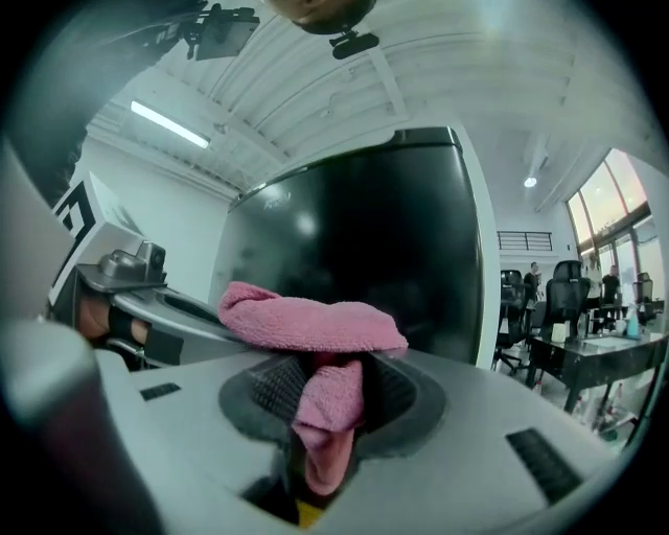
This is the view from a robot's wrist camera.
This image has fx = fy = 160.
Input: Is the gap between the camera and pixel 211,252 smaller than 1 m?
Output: nope
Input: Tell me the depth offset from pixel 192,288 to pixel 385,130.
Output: -1.04 m
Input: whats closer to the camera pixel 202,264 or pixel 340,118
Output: pixel 340,118
